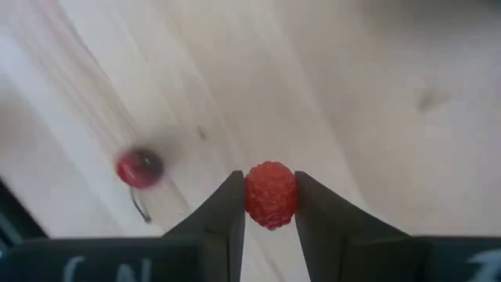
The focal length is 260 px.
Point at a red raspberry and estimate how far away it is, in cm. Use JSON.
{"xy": [272, 193], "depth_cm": 9.0}
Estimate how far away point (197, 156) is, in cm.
14.7
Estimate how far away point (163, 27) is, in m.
0.13
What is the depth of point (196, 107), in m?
0.14
